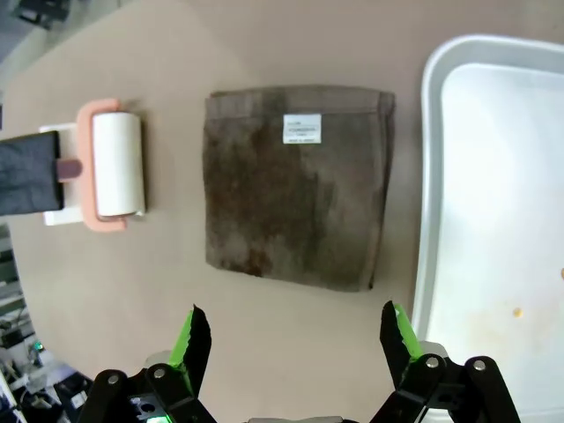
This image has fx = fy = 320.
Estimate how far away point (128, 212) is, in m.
0.298
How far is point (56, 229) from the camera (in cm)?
42.8
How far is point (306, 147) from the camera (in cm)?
24.9
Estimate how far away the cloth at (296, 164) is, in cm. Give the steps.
Actual span ≈ 16.5 cm
Endpoints: (288, 281), (302, 85)
Apparent span = √((302 − 288)² + (281 − 85)²) = 196 px
Distance from the camera = focal length × actual span ÷ apparent span = 320 × 16.5 ÷ 196 = 26.9 cm
